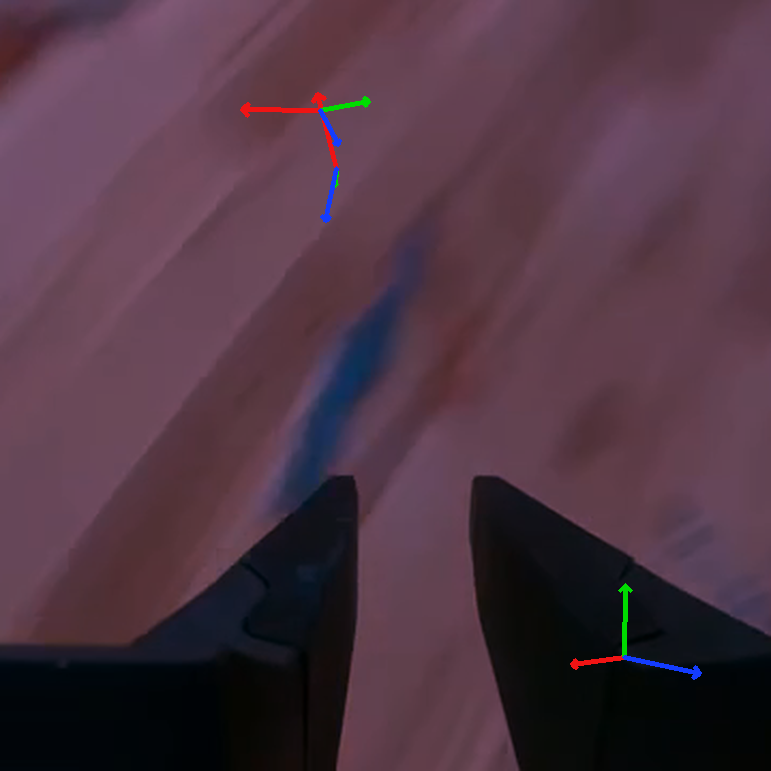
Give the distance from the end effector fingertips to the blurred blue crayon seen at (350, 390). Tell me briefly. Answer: Around 187 mm to the blurred blue crayon seen at (350, 390).
